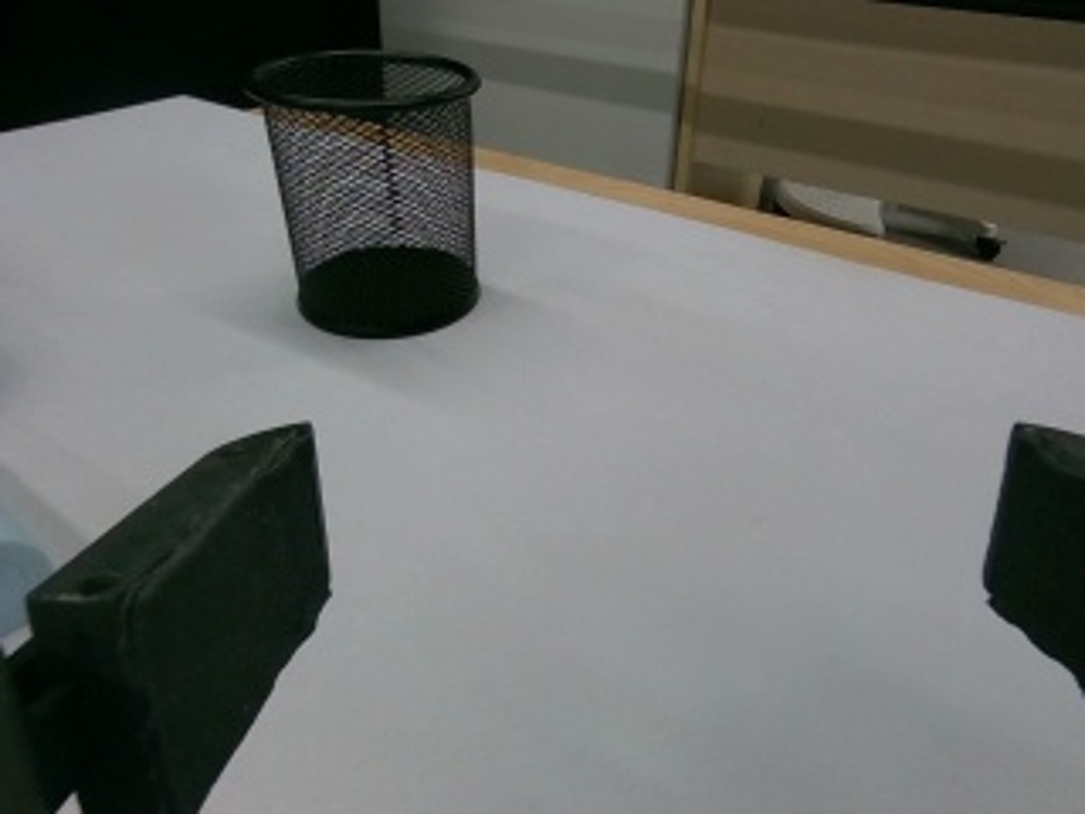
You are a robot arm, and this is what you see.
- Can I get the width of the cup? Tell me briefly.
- Close to 3.0 inches.
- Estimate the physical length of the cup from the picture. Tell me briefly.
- 5.0 inches or so.
